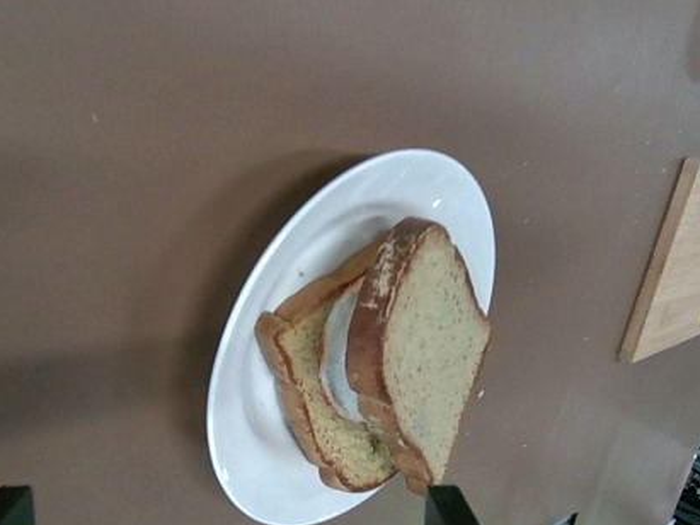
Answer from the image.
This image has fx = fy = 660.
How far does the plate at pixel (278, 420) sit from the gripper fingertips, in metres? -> 0.21
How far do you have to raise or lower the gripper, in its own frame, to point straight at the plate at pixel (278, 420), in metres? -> down 0.05
